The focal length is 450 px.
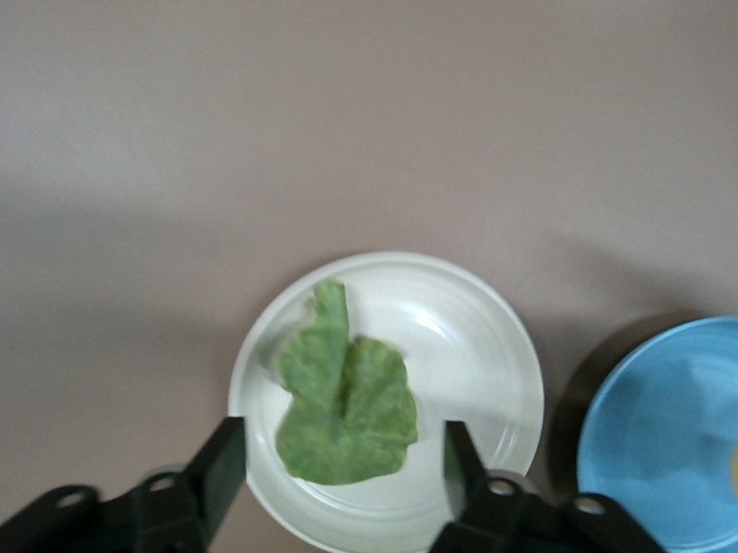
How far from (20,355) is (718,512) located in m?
0.476

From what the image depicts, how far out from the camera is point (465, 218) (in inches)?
11.56

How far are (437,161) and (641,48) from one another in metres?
0.155

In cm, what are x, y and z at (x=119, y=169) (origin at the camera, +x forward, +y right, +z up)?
(27.6, -15.7, 6.9)

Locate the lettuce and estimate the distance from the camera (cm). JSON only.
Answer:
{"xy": [343, 406], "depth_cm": 28.1}

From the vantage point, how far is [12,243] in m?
0.275

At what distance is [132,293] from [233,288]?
0.209 feet

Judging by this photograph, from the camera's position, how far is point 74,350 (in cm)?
28.3

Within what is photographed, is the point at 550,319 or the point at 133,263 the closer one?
the point at 133,263

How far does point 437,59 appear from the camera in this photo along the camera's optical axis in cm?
28.4

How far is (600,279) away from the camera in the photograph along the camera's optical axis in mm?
304

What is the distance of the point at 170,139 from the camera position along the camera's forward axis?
0.276 metres

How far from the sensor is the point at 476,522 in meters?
0.093

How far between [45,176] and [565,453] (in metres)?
0.387

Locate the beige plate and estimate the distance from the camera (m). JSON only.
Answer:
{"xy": [483, 356], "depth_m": 0.290}

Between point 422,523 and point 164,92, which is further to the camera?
point 422,523

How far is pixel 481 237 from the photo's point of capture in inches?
11.63

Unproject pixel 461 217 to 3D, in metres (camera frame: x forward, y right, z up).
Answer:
(0.293, 0.058, 0.042)
